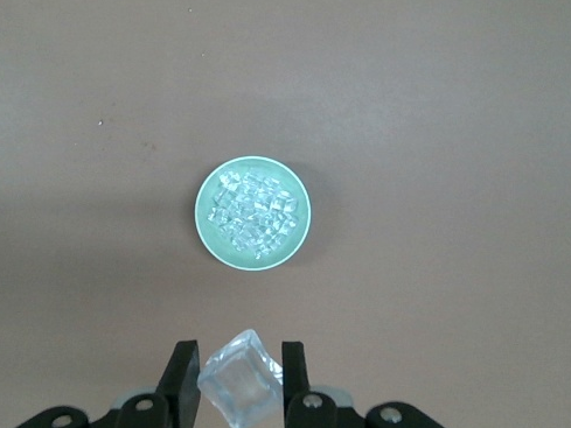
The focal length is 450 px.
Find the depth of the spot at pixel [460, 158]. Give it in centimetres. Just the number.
57.9
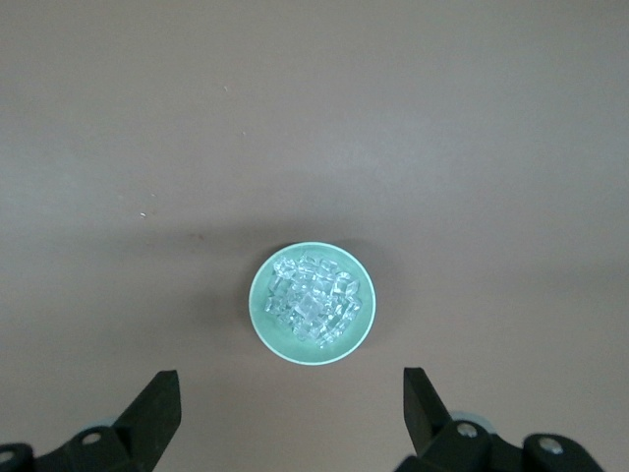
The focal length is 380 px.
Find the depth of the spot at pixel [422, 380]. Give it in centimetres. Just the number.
13.3
